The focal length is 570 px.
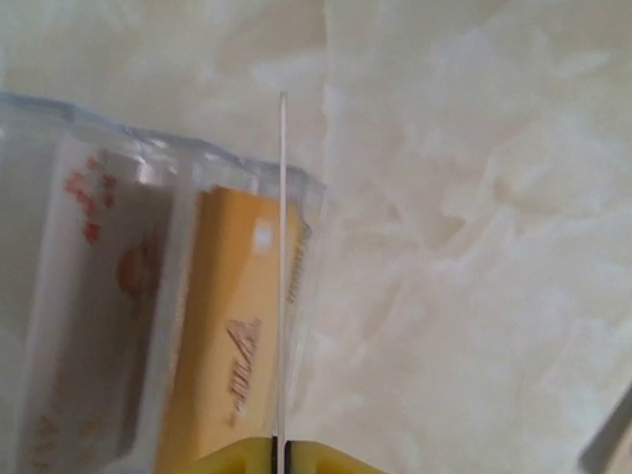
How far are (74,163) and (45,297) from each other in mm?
30

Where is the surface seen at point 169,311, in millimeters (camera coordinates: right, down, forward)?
(-45, 23, 173)

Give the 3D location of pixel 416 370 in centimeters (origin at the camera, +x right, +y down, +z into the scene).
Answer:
(3.3, 4.4, 19.0)

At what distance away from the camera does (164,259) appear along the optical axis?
0.166m

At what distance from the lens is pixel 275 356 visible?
18.0cm

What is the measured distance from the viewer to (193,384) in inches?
5.78

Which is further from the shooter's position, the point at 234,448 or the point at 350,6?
the point at 350,6

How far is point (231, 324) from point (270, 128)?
71mm

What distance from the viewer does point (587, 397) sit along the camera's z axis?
0.617ft

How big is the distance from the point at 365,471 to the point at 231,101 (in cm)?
14.4

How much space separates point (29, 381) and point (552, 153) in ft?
0.545

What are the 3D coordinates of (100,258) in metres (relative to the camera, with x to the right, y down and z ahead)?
(-0.053, 0.005, 0.137)

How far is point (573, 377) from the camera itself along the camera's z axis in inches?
7.41

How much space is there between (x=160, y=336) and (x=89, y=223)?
0.052 meters

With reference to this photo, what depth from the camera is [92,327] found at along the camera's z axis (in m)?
0.137

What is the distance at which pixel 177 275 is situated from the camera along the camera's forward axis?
0.174 meters

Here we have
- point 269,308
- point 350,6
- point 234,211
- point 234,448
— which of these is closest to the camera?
point 234,448

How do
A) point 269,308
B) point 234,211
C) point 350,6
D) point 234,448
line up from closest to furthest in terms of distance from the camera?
point 234,448
point 234,211
point 269,308
point 350,6

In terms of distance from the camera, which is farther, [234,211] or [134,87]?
[134,87]

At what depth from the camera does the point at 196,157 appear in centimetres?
19.4

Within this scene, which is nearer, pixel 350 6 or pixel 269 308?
pixel 269 308

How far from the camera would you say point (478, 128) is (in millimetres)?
191

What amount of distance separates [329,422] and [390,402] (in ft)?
0.071
